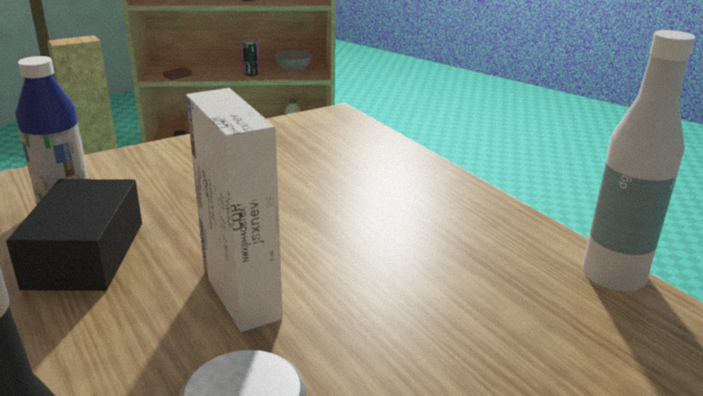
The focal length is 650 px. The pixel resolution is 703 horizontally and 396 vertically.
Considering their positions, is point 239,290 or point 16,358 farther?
point 239,290

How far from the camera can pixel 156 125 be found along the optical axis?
2.729m

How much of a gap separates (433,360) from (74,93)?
193.6 cm

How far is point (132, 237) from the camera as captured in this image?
0.660 meters

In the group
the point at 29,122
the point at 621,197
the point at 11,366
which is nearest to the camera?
the point at 11,366

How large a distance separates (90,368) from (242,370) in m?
0.135

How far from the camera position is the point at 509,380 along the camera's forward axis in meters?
0.497

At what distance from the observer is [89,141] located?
7.259 ft

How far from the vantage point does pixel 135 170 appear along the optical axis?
80.7 cm

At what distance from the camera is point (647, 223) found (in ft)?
1.866

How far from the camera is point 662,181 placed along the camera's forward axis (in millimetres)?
550

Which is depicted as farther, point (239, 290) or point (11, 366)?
point (239, 290)

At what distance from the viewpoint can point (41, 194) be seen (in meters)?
0.680

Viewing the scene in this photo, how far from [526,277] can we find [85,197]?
1.423ft

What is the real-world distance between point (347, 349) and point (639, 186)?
0.284 meters

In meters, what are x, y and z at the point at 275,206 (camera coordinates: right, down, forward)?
(-0.059, 0.006, 0.502)

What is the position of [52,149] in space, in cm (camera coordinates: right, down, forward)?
(-30.3, -4.9, 65.7)

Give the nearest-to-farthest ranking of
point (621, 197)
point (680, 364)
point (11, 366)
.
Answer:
point (11, 366) < point (680, 364) < point (621, 197)

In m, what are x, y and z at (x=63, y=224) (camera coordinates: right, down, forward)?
(-0.260, 0.024, 0.585)

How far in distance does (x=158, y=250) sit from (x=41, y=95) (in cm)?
19.1

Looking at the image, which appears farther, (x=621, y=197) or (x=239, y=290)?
(x=621, y=197)

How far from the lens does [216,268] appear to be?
22.26 inches

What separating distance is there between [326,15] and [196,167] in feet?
7.197
